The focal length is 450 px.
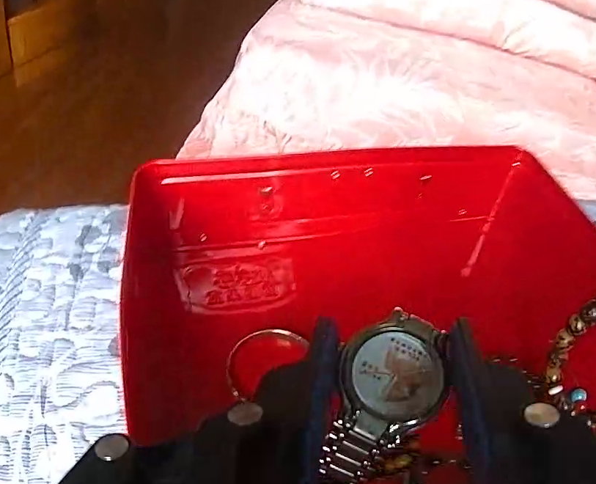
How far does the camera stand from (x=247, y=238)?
0.281m

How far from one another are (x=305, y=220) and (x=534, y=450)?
0.738ft

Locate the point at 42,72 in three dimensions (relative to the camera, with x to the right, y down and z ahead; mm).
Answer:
(-1070, -647, 1525)

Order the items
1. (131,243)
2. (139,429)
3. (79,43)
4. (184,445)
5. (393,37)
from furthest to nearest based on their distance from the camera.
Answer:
(79,43) > (393,37) > (131,243) > (139,429) > (184,445)

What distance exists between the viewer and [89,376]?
0.214 metres

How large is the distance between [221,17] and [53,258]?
2116 millimetres

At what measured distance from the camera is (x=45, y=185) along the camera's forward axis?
3.588 feet

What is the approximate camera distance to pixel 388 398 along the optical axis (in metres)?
0.110

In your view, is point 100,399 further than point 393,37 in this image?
No

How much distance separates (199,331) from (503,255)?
21.7 cm

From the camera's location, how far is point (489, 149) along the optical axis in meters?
0.270

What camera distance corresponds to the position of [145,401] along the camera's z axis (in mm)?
157

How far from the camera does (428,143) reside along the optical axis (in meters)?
0.648

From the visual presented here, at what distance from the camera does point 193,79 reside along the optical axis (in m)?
1.554

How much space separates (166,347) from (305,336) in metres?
0.077

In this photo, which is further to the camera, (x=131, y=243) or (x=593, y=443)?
(x=131, y=243)

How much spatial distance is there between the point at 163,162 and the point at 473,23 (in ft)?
2.353

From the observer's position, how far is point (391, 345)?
11.6cm

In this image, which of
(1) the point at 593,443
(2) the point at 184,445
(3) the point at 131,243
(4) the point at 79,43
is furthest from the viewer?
(4) the point at 79,43

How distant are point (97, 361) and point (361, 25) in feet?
2.356

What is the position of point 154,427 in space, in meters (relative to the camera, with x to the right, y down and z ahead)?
(-0.058, 0.070, 0.157)

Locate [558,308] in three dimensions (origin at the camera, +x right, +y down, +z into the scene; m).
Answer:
(0.166, 0.045, 0.254)

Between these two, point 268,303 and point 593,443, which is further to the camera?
point 268,303
